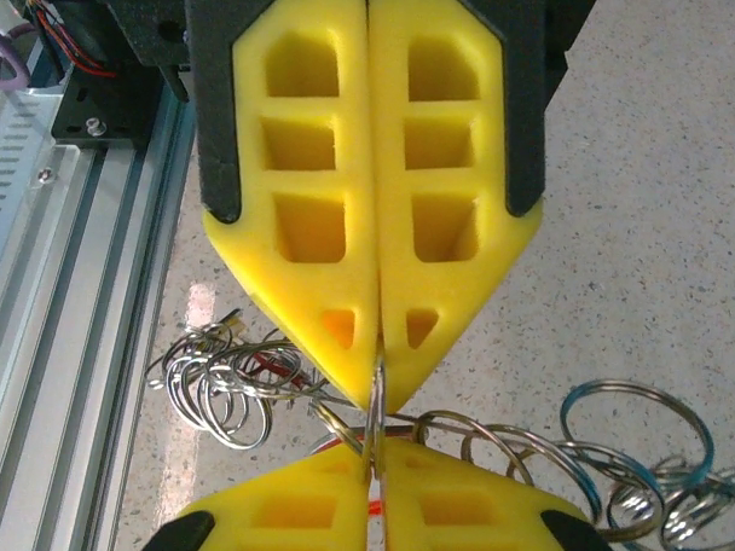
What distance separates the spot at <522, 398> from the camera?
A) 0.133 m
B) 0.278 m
B
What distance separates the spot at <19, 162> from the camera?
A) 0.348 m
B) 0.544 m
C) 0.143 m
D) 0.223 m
A
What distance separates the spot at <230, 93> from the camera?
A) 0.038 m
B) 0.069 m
B
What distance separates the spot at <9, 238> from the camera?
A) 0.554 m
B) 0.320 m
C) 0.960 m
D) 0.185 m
B
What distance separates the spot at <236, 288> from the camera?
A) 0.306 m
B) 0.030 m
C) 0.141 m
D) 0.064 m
A
